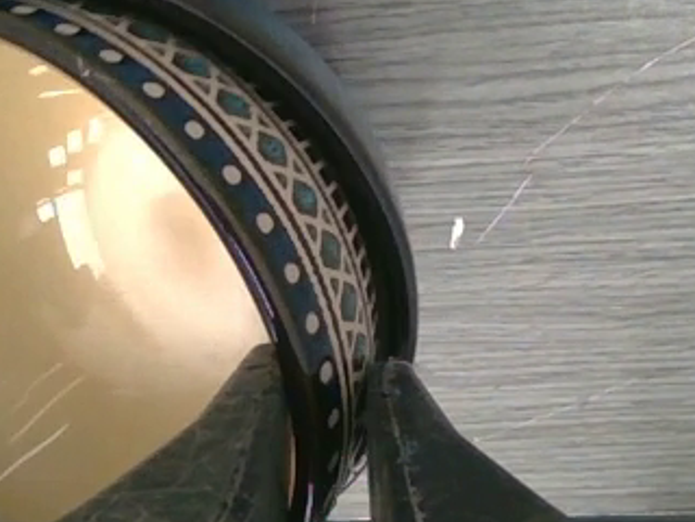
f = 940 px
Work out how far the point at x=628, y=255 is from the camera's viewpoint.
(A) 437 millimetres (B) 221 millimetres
B
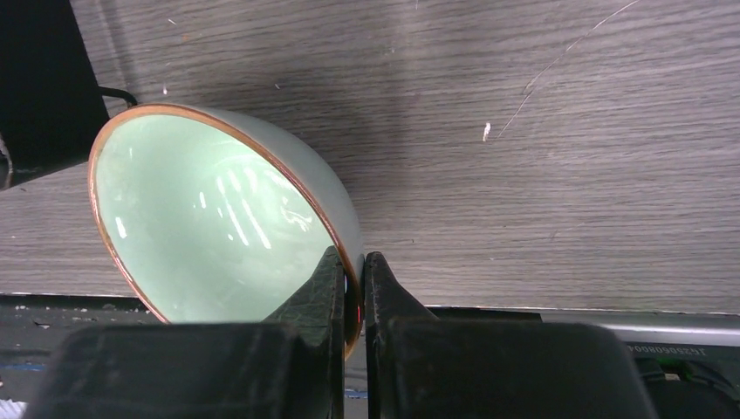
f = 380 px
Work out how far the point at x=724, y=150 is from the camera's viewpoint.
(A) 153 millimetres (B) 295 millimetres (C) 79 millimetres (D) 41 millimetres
A
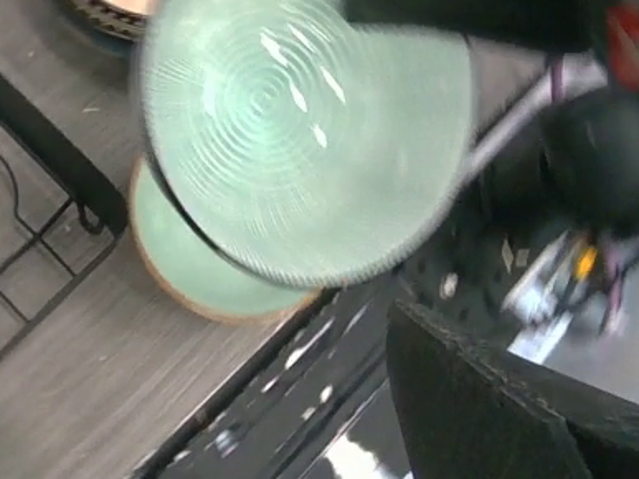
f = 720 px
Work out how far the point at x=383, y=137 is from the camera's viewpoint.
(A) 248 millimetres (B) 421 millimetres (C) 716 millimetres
A
